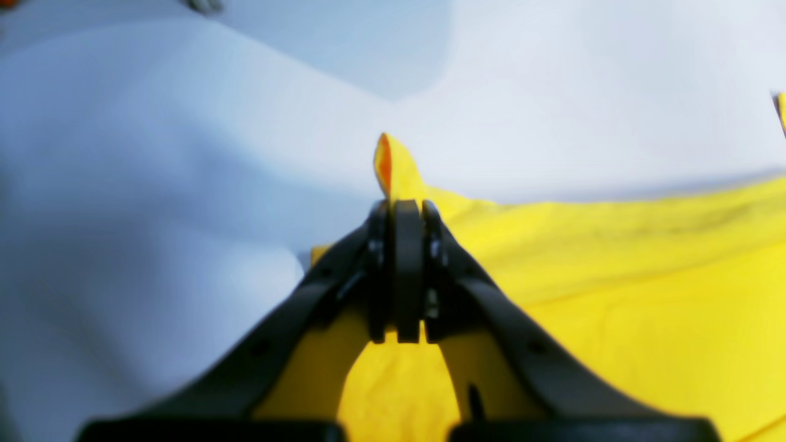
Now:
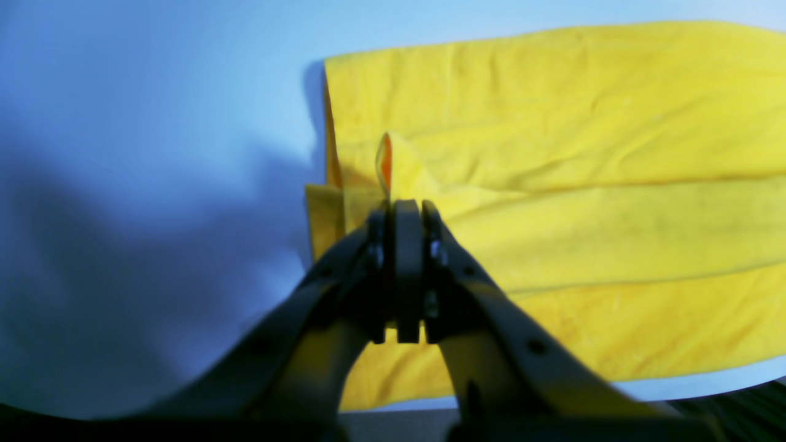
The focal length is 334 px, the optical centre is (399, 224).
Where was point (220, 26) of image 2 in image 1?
[222, 280]
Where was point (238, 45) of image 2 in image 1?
[236, 298]
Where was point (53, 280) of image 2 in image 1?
out of view
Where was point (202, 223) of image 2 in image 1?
out of view
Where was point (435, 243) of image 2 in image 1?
on the gripper
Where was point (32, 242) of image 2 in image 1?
out of view
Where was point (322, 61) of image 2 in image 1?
hidden
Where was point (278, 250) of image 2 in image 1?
out of view
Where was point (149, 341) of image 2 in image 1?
out of view
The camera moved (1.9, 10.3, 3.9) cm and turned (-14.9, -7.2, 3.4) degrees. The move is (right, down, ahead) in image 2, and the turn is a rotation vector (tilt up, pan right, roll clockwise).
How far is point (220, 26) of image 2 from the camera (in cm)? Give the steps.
Same point in image 1: (222, 280)
Lens distortion: small
Without the rotation = (222, 280) rotated by (14.9, 7.2, -3.4) degrees = (275, 200)
Parallax in y = 200 - 26 = 174 px
Pixels from centre = 200 - 224 = -24 px
Depth = (focal length * move down - pixels from centre * move ahead) / parallax = (334 * 10.3 - (-24) * 3.9) / 174 = (3440.2 - (-93.6)) / 174 = 3533.8 / 174 = 20.3 cm
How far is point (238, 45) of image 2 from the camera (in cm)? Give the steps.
Same point in image 1: (236, 298)
Lens distortion: small
Without the rotation = (236, 298) rotated by (14.9, 7.2, -3.4) degrees = (290, 216)
Parallax in y = 216 - 45 = 171 px
Pixels from centre = 216 - 224 = -8 px
Depth = (focal length * move down - pixels from centre * move ahead) / parallax = (334 * 10.3 - (-8) * 3.9) / 171 = (3440.2 - (-31.2)) / 171 = 3471.4 / 171 = 20.3 cm
